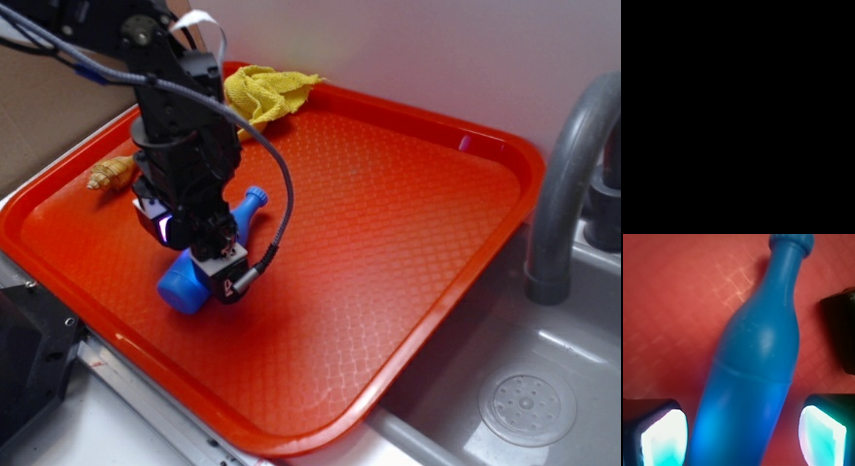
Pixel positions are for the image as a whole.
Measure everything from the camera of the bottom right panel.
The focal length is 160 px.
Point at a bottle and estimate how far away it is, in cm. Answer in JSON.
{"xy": [754, 359], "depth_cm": 5.3}
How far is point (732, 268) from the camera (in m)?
0.07
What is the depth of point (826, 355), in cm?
8.7
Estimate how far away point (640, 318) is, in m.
0.07
